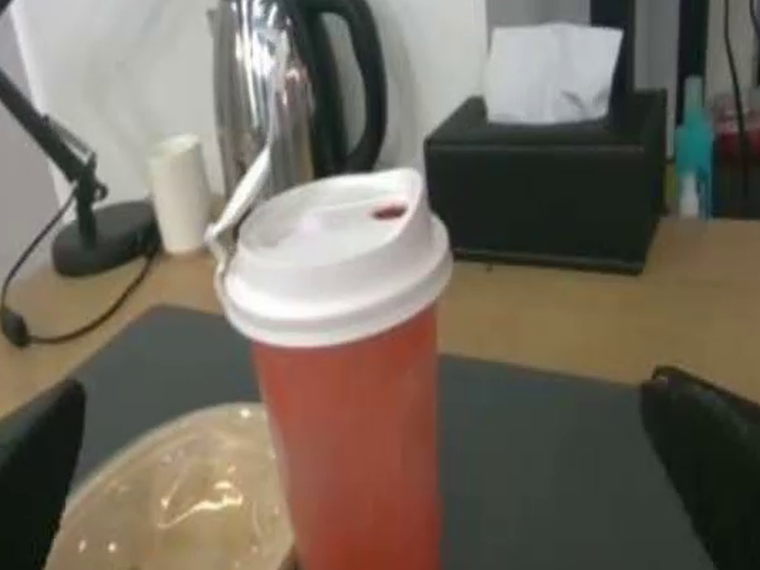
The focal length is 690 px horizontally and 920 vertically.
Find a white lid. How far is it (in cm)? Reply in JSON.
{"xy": [344, 256], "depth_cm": 24.2}
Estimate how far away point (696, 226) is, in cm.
66.3
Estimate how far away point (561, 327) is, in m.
0.576
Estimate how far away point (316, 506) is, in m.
0.275
